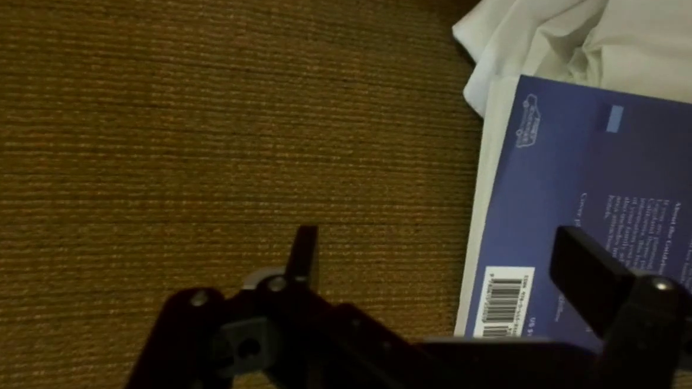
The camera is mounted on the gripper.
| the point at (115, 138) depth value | 19.7 cm |
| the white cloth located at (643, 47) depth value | 23.7 cm |
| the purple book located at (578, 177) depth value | 23.2 cm |
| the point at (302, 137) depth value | 21.9 cm |
